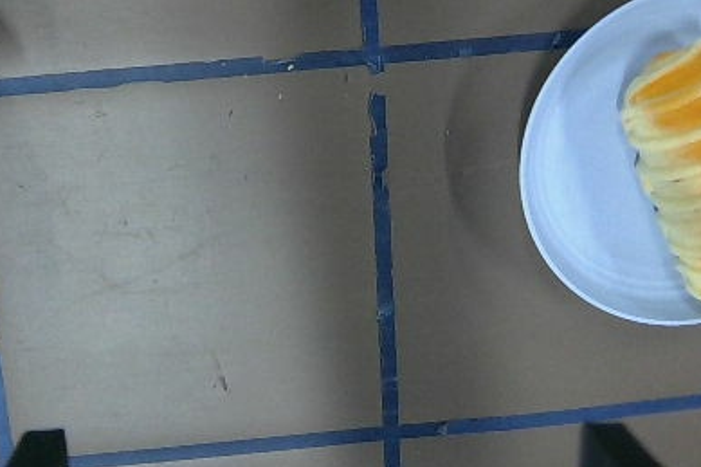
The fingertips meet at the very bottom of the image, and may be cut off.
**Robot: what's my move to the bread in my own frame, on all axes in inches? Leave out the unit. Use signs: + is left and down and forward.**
-8.7, -1.3, 11.6

